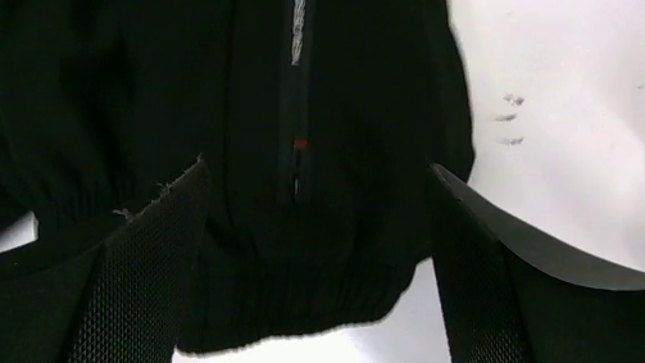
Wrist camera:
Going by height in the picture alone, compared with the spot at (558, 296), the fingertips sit higher.
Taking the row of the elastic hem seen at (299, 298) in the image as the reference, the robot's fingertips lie above it.
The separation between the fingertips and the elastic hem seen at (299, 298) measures 93 mm.
